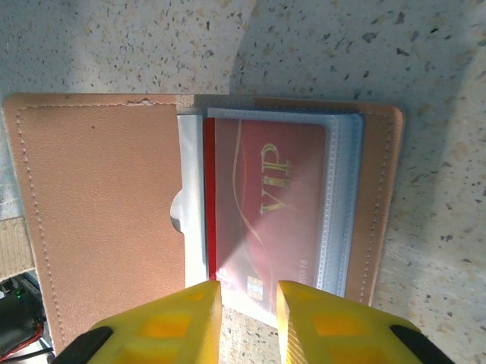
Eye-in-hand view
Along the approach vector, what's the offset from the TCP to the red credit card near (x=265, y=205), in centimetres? About 3.6 centimetres
